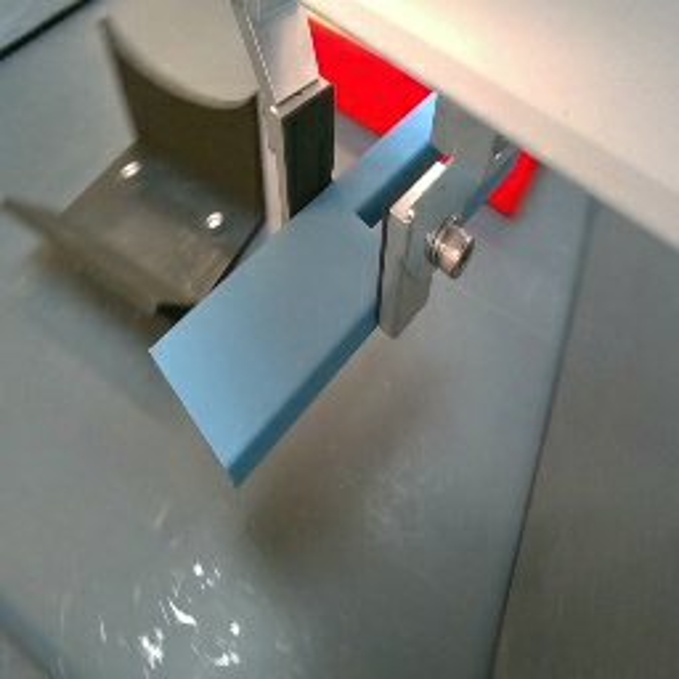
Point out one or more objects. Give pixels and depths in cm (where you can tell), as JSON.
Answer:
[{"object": "block", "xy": [298, 340], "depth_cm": 12.4}, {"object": "fixture", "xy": [165, 165], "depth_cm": 30.8}, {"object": "board", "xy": [393, 120]}]

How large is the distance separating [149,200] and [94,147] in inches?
3.07

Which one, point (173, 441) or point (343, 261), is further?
point (173, 441)

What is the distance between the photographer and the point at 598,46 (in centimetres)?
5.2

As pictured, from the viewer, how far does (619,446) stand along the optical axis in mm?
196

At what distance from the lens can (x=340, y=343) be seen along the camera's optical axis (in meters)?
0.125

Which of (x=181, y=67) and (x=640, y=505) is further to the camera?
(x=181, y=67)

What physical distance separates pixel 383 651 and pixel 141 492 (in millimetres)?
133

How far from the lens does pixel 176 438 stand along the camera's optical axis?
0.226 meters

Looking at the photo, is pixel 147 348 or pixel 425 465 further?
pixel 147 348

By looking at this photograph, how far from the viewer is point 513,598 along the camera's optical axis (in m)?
0.190

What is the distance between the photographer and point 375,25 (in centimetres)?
7.2

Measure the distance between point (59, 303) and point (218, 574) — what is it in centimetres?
16.8

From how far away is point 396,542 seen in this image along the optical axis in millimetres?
208

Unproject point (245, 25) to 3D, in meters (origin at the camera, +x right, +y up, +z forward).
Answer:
(-0.025, 0.068, 0.119)

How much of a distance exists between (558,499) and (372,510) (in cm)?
9.1

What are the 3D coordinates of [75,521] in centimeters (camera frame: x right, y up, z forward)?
(-12.8, -6.8, 20.5)

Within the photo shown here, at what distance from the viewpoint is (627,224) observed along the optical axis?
0.280m
